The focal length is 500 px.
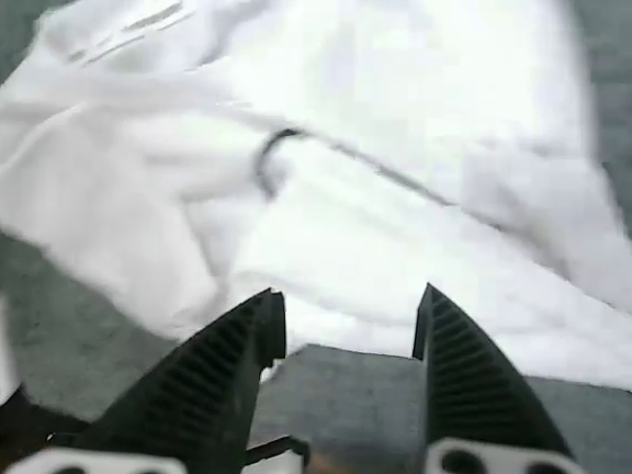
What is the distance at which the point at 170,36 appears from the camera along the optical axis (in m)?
0.213

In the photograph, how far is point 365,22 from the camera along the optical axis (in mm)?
206

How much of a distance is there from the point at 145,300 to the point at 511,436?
210 millimetres

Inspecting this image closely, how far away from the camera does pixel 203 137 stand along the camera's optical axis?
225 millimetres

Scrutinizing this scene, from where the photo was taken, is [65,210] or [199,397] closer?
[199,397]

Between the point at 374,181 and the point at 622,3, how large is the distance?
121 mm

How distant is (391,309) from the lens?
9.87 inches

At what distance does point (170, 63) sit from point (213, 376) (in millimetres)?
161

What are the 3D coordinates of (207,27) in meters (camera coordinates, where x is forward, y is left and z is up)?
(0.211, 0.046, 0.088)

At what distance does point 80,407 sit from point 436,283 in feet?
0.680

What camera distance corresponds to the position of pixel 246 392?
0.347 feet

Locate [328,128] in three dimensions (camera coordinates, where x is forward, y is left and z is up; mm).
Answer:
(222, -6, 48)

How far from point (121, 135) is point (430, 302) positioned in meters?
0.166

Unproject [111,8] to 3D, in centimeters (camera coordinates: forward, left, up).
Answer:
(21.0, 8.6, 9.6)

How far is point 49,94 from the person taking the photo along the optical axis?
0.728 feet

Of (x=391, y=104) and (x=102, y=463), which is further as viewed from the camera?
(x=391, y=104)

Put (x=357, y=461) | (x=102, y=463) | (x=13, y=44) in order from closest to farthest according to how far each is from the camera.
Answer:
(x=102, y=463), (x=13, y=44), (x=357, y=461)

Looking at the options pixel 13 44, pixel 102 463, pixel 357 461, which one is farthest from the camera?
pixel 357 461

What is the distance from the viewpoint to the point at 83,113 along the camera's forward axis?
0.224 meters

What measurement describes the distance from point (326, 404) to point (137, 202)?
14.5cm

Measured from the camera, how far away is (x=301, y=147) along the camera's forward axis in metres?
0.225

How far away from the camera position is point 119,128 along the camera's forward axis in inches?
8.86

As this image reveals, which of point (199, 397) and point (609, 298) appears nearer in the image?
point (199, 397)
